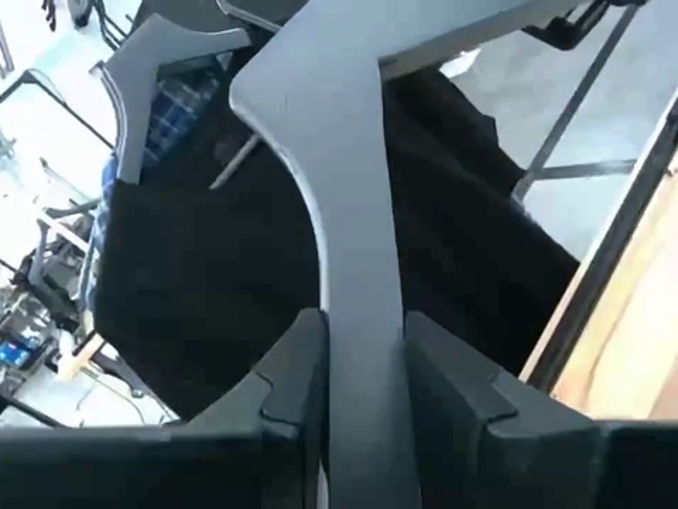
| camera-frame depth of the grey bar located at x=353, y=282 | 0.10 m |
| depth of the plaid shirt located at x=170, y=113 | 0.42 m |
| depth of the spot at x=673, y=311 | 0.50 m |
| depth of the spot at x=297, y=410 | 0.06 m |
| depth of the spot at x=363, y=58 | 0.12 m |
